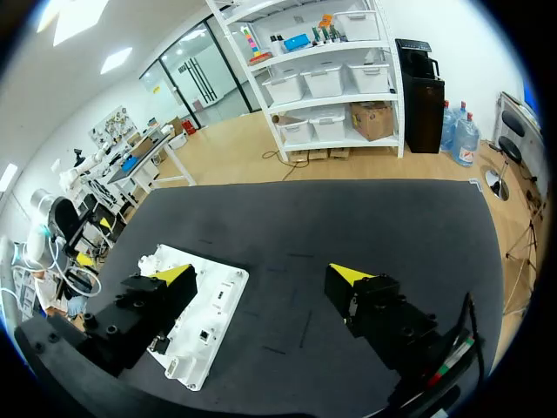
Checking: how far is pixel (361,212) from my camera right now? 0.294 m
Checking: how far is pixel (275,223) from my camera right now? 0.355 m
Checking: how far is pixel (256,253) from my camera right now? 0.325 m
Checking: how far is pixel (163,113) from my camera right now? 3.257 m
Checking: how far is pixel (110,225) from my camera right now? 1.239 m
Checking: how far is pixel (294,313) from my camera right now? 0.228 m
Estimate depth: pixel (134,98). 2.609 m
